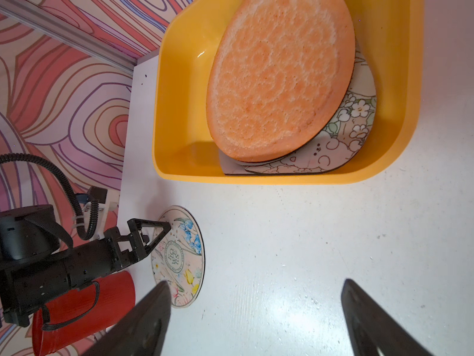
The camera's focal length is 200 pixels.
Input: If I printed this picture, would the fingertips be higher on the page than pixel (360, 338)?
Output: yes
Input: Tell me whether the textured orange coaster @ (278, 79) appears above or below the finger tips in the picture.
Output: above
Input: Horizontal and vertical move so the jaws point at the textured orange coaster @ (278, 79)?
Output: 2.0 cm to the right / 7.9 cm up
